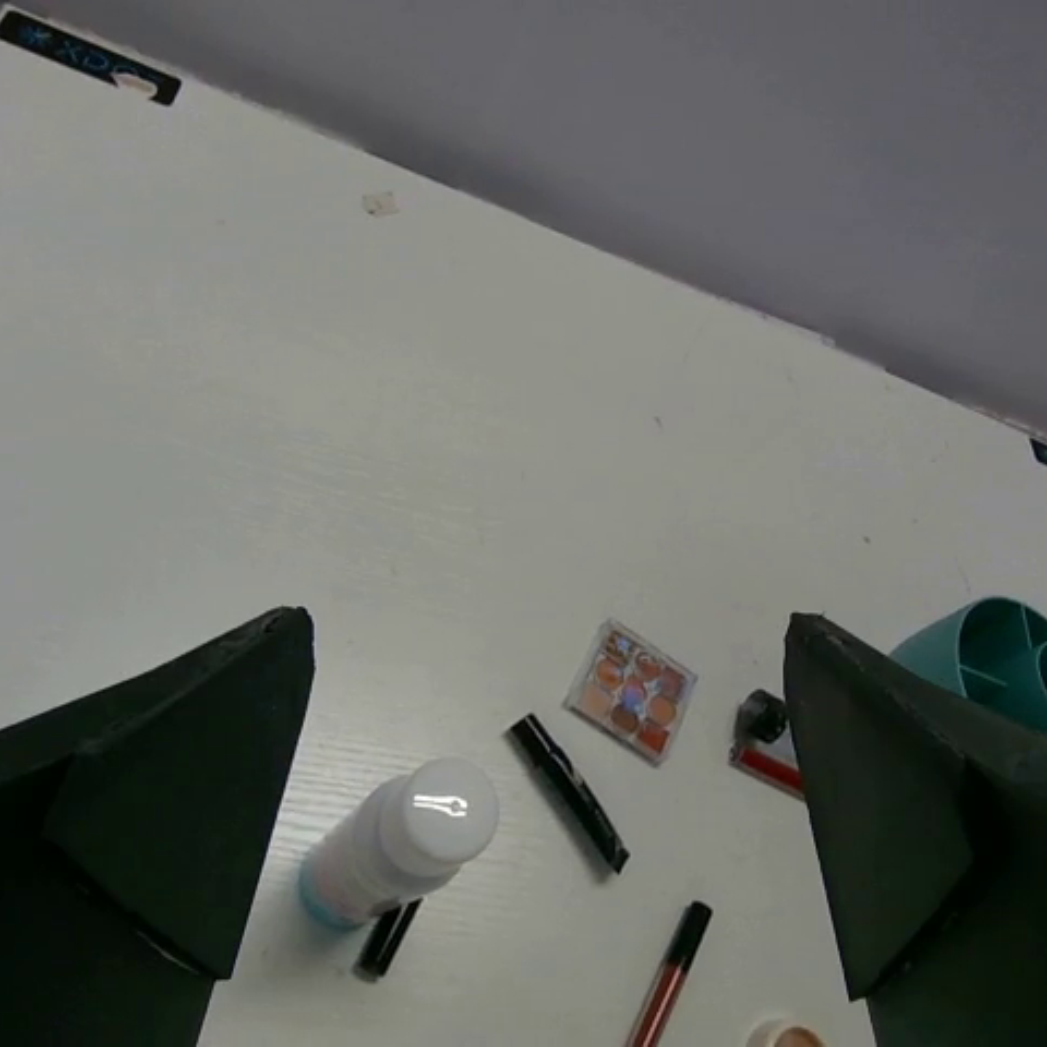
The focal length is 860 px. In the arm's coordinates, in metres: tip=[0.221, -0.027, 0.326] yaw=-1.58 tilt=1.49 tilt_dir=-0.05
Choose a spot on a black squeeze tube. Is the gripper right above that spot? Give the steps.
Black squeeze tube: at (531, 736)
Going straight down, the gripper lands at: (242, 920)
Gap right in the picture ≈ 0.130 m
Gap up in the picture ≈ 0.104 m
Picture right, in the arm's axes = (cos(yaw), sin(yaw)) = (cos(-1.58), sin(-1.58)) = (-0.009, -1.000)
Picture up, in the arm's axes = (-sin(yaw), cos(yaw)) = (1.000, -0.009)
Move = gap right * picture right + gap up * picture up = 0.130 * (-0.009, -1.000) + 0.104 * (1.000, -0.009) = (0.103, -0.131) m
Target = tip + move = (0.221, -0.027) + (0.103, -0.131) = (0.324, -0.158) m
Distance to move = sqrt(0.103^2 + (-0.131)^2) = 0.167 m
Lined up (within 0.02 m)? 0.167 >= 0.02, so no
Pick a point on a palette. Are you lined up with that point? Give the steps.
Palette: at (631, 688)
Going straight down, the gripper lands at: (242, 920)
Gap right in the picture ≈ 0.199 m
Gap up in the picture ≈ 0.149 m
Picture right, in the arm's axes = (cos(yaw), sin(yaw)) = (cos(-1.58), sin(-1.58)) = (-0.009, -1.000)
Picture up, in the arm's axes = (-sin(yaw), cos(yaw)) = (1.000, -0.009)
Move = gap right * picture right + gap up * picture up = 0.199 * (-0.009, -1.000) + 0.149 * (1.000, -0.009) = (0.147, -0.200) m
Target = tip + move = (0.221, -0.027) + (0.147, -0.200) = (0.368, -0.227) m
Distance to move = sqrt(0.147^2 + (-0.200)^2) = 0.248 m
Lined up (within 0.02 m)? 0.248 >= 0.02, so no
